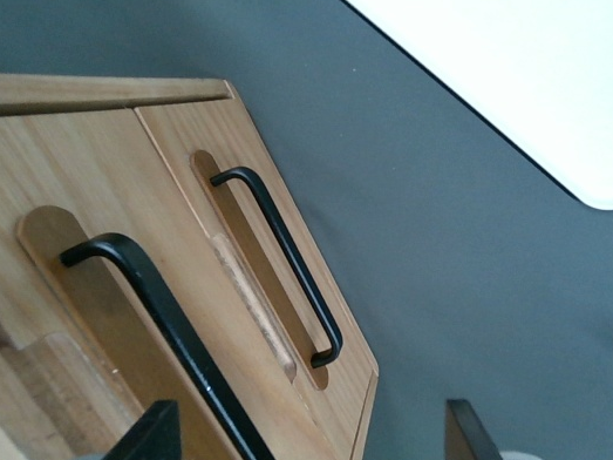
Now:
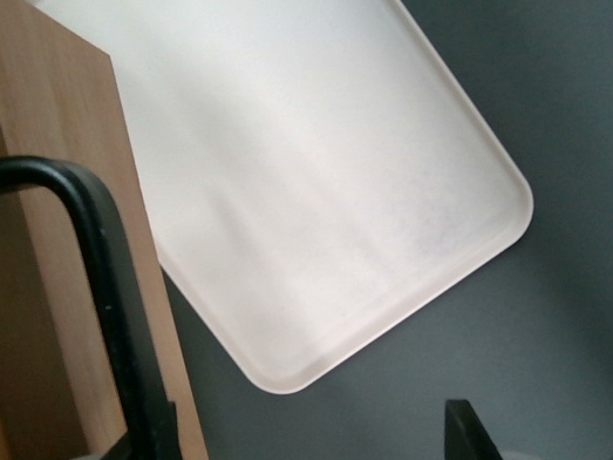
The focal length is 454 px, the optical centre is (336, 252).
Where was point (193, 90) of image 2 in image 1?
out of view
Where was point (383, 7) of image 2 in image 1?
out of view
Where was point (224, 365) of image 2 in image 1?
[550, 198]
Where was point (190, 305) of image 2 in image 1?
[509, 149]
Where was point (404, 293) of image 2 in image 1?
out of view
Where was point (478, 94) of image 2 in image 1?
out of view
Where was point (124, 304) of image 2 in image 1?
on the gripper
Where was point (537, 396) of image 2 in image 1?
out of view
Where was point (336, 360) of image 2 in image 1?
out of view
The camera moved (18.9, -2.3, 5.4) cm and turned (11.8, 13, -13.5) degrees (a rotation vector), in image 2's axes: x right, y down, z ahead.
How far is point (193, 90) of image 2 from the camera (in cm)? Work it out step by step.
In image 1: out of view, so can't triangulate
Estimated depth ≈ 35.1 cm
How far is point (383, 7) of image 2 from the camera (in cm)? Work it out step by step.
In image 1: out of view, so can't triangulate
Estimated depth ≈ 33.5 cm
